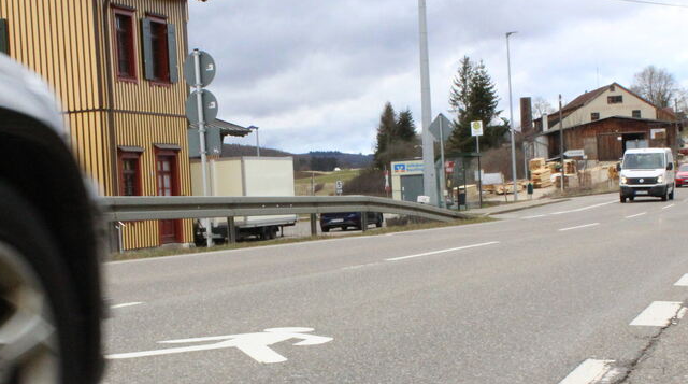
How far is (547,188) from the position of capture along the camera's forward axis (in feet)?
252

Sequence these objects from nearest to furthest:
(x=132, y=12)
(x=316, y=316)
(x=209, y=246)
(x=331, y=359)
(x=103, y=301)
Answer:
(x=103, y=301) → (x=331, y=359) → (x=316, y=316) → (x=209, y=246) → (x=132, y=12)

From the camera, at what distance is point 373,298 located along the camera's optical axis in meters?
7.56

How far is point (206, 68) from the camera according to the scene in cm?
1591

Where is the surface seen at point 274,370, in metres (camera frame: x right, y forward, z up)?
(-0.37, 4.68, -0.95)

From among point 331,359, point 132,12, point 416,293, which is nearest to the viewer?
point 331,359

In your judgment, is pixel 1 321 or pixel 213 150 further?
pixel 213 150

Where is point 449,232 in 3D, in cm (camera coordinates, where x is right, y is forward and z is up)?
(223, 1861, -86)

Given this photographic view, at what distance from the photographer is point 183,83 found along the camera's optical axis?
2686 centimetres

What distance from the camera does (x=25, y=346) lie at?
182 centimetres

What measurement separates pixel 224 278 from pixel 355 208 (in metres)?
10.1

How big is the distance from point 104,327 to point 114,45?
22738 millimetres

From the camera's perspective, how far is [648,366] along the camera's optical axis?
4.85m

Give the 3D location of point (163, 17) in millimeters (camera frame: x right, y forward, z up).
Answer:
(-5280, 25875, 5106)

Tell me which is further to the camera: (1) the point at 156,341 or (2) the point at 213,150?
(2) the point at 213,150

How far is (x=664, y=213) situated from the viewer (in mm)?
26810

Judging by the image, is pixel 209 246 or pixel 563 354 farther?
pixel 209 246

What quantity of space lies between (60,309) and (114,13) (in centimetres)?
2309

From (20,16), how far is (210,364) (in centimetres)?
2132

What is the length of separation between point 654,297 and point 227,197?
976 centimetres

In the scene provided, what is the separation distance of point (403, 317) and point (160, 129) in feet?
66.5

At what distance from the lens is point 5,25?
2375 centimetres

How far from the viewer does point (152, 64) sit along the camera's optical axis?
82.5 feet
